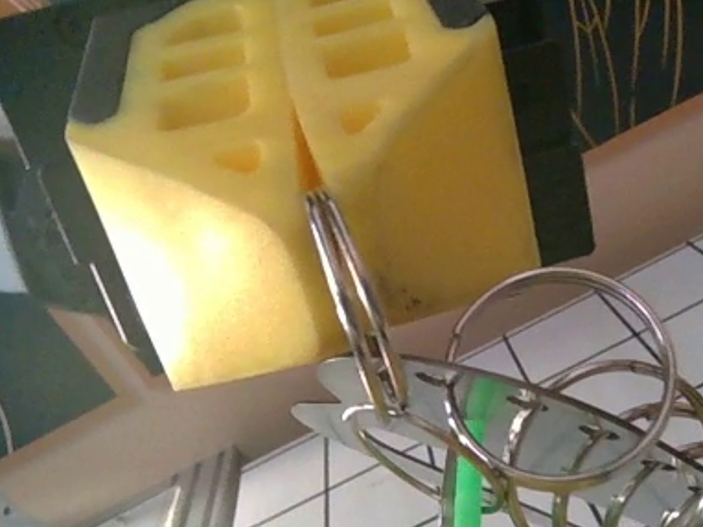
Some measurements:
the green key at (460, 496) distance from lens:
7.7 centimetres
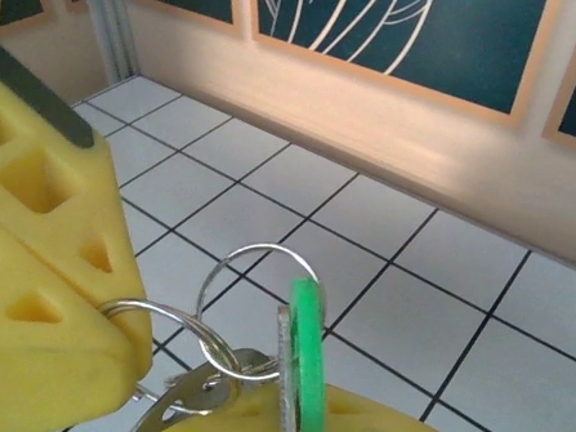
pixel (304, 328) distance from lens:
6.2 centimetres
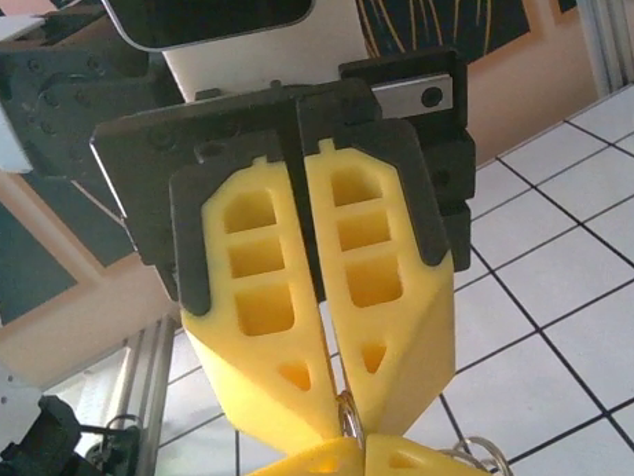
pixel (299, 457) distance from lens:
8.0 centimetres
